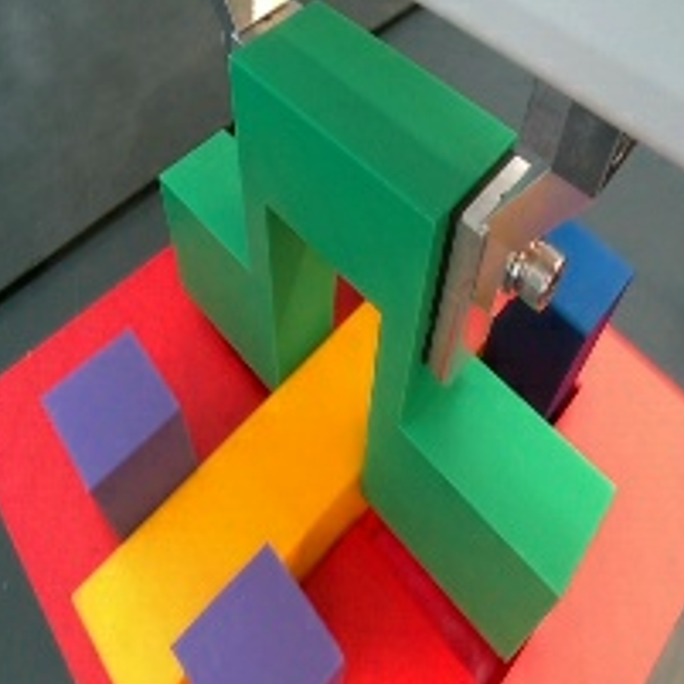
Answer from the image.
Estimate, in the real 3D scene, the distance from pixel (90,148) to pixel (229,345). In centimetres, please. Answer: It's about 16.6 centimeters.
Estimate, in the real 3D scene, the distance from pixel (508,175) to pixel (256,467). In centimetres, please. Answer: It's about 10.5 centimeters.
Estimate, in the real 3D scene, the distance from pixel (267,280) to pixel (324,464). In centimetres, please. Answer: It's about 4.9 centimeters.
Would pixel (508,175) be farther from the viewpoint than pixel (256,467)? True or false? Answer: false
